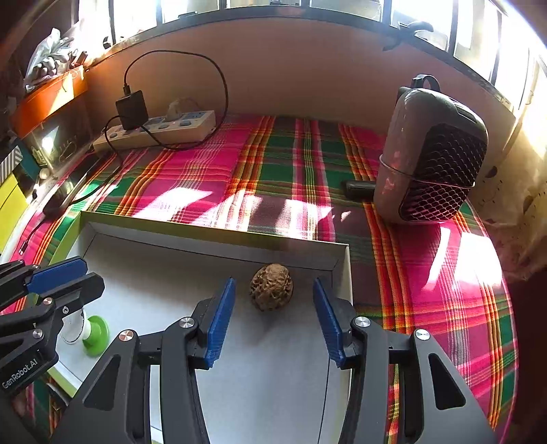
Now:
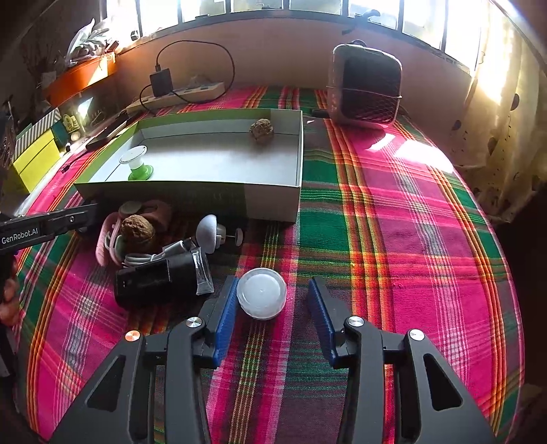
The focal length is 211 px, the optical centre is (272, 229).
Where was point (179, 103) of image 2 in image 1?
[154, 145]
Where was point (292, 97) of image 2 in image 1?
[312, 144]
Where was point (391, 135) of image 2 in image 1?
[446, 229]
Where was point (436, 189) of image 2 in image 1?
[485, 334]
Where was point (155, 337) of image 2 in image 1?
on the gripper
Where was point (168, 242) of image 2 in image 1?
out of view
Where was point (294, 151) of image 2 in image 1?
hidden
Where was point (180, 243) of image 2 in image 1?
out of view
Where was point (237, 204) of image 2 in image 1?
out of view
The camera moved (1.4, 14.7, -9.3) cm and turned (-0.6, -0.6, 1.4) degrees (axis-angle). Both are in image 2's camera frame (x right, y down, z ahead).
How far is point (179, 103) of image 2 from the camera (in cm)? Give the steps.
In image 1: (154, 145)
Lens distortion: too large to triangulate
Estimated depth ≈ 37.7 cm
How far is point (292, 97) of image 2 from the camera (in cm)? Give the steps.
In image 1: (312, 144)
Lens distortion: too large to triangulate
Estimated depth ≈ 37.2 cm
